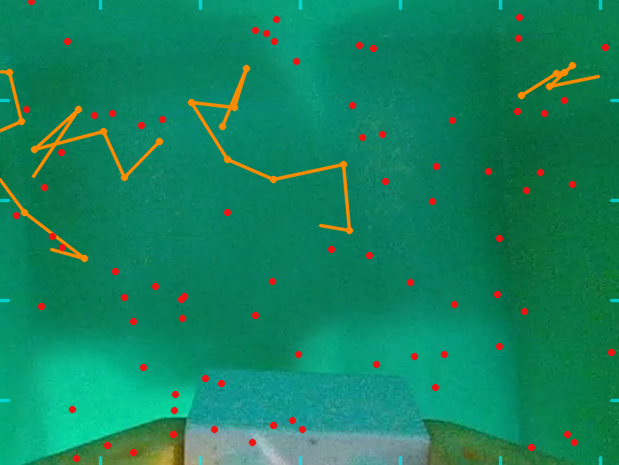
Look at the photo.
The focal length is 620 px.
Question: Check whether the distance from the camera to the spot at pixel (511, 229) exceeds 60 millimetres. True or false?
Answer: true

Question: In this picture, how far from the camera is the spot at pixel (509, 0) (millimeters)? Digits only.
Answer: 104

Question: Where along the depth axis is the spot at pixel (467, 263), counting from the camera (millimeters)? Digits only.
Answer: 127

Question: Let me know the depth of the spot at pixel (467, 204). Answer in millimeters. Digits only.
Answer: 126

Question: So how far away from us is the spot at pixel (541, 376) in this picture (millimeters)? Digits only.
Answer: 116

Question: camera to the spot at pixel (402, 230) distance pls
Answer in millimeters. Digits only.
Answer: 126

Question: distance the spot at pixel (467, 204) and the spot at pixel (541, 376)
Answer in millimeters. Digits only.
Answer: 36

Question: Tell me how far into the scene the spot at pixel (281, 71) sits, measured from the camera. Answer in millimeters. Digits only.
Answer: 121

